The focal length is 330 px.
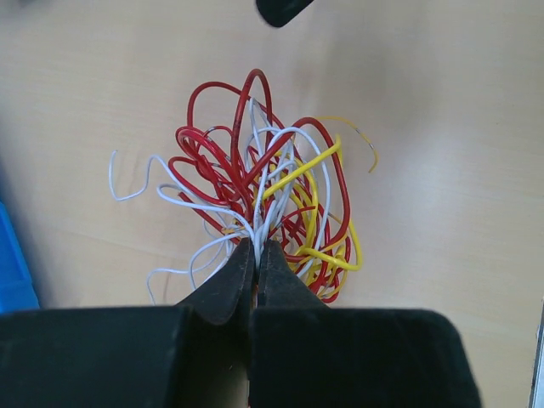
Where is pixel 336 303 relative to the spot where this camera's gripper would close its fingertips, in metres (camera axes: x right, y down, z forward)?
(0.052, 0.055, 0.101)

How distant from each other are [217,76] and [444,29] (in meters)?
0.192

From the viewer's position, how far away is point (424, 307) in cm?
24.4

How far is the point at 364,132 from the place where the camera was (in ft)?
0.871

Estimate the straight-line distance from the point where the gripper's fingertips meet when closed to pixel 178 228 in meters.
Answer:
0.141

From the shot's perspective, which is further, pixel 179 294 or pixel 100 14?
pixel 100 14

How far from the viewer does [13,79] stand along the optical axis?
30.4 cm

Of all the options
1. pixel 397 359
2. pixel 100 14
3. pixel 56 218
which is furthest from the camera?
pixel 100 14

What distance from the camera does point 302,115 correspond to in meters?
0.272

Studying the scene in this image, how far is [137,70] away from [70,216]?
13.9 cm

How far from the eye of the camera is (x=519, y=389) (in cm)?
23.1

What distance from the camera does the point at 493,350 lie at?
236 mm

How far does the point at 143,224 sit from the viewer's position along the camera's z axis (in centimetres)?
27.4

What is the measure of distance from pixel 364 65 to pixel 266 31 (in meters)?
0.089

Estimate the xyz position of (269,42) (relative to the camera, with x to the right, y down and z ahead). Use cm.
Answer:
(-0.5, -14.3, 28.4)

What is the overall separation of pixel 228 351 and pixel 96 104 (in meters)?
0.305

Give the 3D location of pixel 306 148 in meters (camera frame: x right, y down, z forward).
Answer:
(0.026, -0.049, 0.271)

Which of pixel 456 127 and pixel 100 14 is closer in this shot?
pixel 456 127

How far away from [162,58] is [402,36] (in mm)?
206

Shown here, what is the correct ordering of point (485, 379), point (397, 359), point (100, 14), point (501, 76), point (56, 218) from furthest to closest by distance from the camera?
1. point (100, 14)
2. point (56, 218)
3. point (501, 76)
4. point (485, 379)
5. point (397, 359)

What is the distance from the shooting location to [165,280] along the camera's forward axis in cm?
26.6

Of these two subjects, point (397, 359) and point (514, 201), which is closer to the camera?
point (397, 359)

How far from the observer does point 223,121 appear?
27.8 centimetres

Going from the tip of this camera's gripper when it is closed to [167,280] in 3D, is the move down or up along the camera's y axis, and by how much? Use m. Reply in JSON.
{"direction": "down", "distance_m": 0.041}

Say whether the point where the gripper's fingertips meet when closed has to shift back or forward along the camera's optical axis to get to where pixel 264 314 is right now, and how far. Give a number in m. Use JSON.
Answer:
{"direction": "back", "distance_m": 0.115}

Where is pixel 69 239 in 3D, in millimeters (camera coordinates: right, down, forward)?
(-173, 26, 278)

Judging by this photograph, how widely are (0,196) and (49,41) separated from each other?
0.149 meters
